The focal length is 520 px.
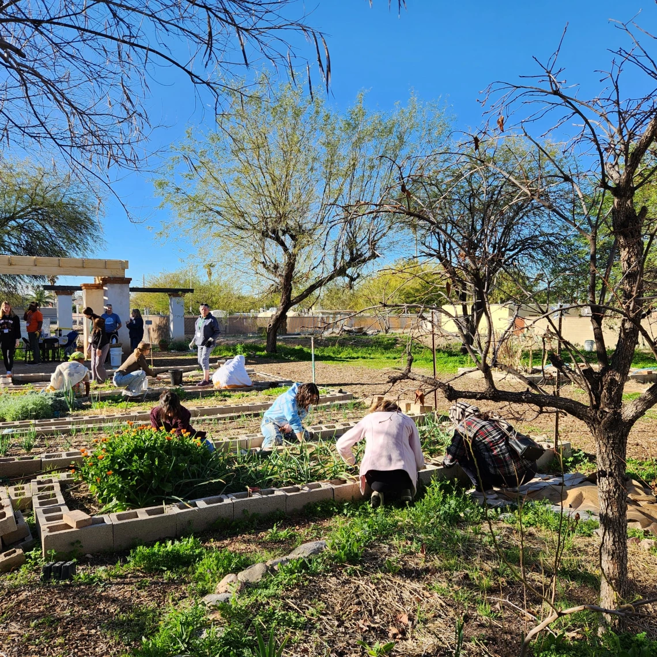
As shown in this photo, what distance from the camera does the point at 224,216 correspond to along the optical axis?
60.4ft

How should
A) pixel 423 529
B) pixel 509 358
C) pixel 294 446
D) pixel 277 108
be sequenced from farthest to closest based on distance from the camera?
1. pixel 277 108
2. pixel 509 358
3. pixel 294 446
4. pixel 423 529

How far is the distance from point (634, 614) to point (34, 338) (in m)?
18.0

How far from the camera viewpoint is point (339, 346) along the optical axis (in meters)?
23.2

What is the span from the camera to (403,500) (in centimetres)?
468

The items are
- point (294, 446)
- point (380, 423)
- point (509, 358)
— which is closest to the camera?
point (380, 423)

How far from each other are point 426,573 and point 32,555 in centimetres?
267

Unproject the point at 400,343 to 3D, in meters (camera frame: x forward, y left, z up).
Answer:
(24.16, -3.33, -0.68)

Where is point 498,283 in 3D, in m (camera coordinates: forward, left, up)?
(3.69, -1.21, 0.32)

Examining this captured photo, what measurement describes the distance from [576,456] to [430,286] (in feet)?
14.5

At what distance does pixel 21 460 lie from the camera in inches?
215

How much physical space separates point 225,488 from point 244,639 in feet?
7.23

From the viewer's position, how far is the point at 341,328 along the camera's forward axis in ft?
9.18

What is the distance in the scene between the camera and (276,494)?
4.51 m

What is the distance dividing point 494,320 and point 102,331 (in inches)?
907

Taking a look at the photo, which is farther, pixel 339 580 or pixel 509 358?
pixel 509 358

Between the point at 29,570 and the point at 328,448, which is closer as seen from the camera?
the point at 29,570

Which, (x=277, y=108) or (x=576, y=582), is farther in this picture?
(x=277, y=108)

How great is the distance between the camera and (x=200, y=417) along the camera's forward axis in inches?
320

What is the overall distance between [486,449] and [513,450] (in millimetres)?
260

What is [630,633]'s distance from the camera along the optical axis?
8.72ft

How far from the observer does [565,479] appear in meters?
5.45

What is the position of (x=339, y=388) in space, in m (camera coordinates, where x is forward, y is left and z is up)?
(11.30, -0.24, -1.31)
